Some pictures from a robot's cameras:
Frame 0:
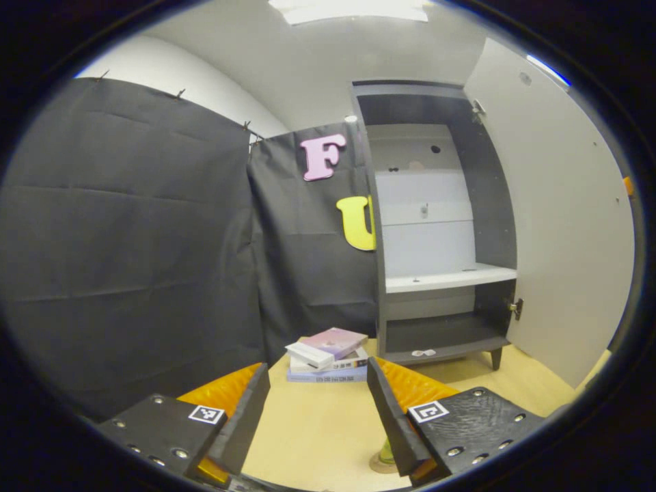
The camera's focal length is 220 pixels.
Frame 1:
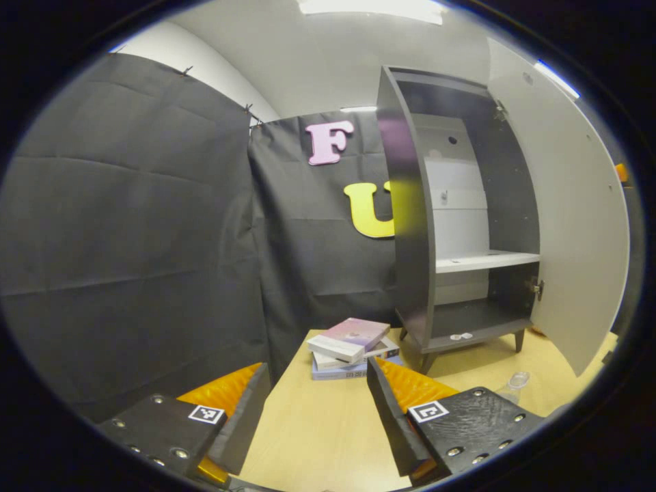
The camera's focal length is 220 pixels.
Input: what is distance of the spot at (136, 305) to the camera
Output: About 17.7 inches.
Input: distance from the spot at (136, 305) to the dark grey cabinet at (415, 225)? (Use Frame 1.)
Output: About 33.2 inches.
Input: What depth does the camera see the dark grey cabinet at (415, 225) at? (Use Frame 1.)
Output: About 20.3 inches.
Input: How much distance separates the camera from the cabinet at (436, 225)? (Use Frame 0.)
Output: About 28.6 inches.
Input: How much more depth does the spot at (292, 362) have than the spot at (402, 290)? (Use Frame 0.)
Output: About 6.0 inches.
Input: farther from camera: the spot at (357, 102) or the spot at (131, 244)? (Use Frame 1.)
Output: The spot at (357, 102).
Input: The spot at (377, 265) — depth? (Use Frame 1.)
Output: About 41.1 inches.
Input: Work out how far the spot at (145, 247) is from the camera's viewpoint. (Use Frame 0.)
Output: About 24.3 inches.
